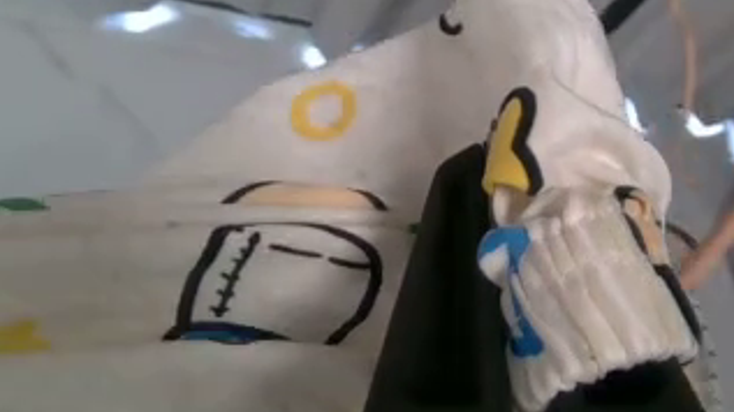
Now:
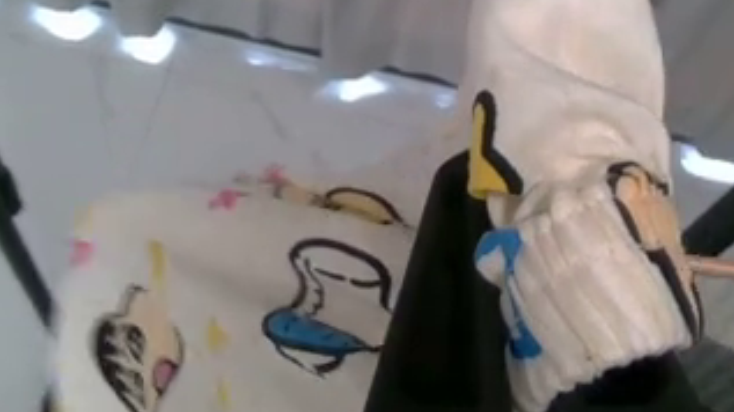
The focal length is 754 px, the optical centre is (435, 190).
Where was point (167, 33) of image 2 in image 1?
out of view
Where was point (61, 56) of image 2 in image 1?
out of view
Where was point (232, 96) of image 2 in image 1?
out of view
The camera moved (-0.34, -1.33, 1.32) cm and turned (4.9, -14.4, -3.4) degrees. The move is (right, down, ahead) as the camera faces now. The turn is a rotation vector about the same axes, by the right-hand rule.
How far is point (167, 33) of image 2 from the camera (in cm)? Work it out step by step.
Match in image 1: out of view, so can't triangulate
Depth by eye: about 148.0 cm
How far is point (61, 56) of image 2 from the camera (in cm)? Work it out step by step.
Match in image 1: out of view, so can't triangulate
Depth by eye: about 140.2 cm
